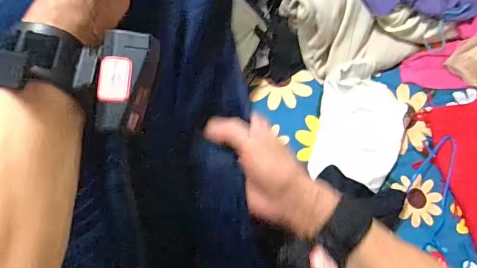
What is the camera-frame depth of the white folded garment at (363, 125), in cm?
89.4
